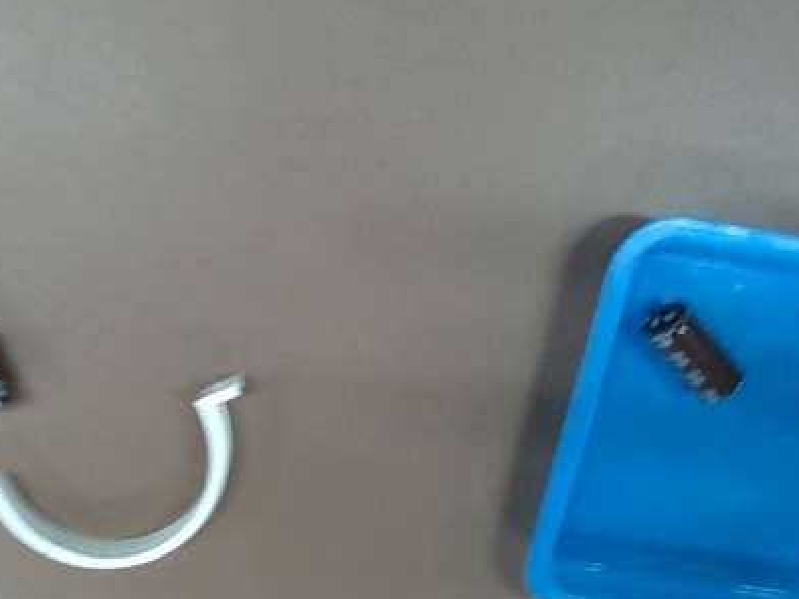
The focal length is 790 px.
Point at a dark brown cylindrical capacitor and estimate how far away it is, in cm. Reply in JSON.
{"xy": [674, 330], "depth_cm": 46.4}
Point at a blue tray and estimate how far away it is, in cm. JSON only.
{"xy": [755, 517], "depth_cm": 52.5}
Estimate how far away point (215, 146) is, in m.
0.471
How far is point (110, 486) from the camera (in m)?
0.530
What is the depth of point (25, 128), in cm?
47.0
